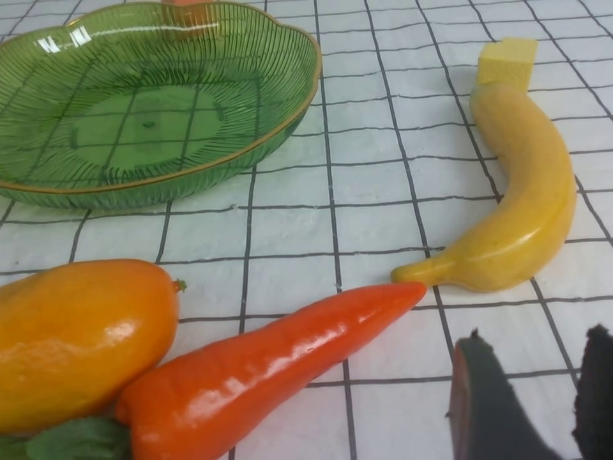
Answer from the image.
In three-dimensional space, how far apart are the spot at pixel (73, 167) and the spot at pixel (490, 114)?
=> 27.2 cm
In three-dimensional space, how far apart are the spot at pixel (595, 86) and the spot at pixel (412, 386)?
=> 29.2 cm
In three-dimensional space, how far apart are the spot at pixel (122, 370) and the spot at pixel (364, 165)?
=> 20.8 cm
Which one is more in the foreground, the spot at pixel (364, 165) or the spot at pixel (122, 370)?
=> the spot at pixel (122, 370)
